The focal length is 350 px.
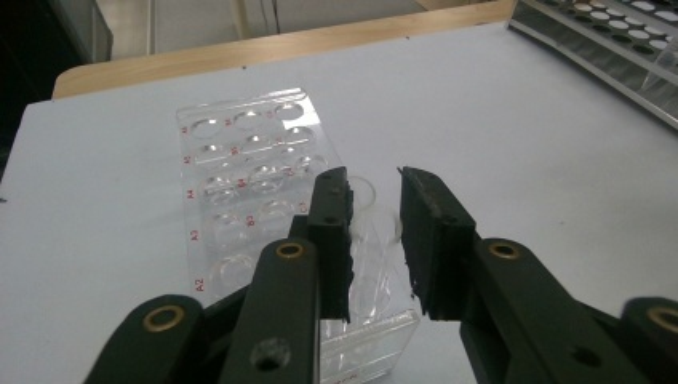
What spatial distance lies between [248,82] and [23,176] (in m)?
0.200

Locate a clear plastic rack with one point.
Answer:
(256, 192)

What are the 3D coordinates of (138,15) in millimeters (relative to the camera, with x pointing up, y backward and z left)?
(1030, -2005, 1167)

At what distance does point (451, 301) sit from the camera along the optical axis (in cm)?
8.3

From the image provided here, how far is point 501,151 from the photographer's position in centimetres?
29.2

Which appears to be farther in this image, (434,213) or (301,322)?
(434,213)

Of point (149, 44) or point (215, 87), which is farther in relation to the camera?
point (149, 44)

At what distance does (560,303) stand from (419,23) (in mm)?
512

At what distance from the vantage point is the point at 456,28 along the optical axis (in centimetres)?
48.1

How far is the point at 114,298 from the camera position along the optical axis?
20.2 cm

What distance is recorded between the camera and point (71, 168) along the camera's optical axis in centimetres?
26.9

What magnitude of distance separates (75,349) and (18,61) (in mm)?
1282

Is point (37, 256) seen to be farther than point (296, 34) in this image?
No

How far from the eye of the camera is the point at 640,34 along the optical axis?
0.332 meters

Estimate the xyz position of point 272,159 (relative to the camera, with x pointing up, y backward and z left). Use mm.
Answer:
(17, -181, 34)

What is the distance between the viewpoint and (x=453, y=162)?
0.926ft

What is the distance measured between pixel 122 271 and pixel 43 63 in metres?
1.276

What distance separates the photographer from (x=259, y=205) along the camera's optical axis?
16.2 centimetres
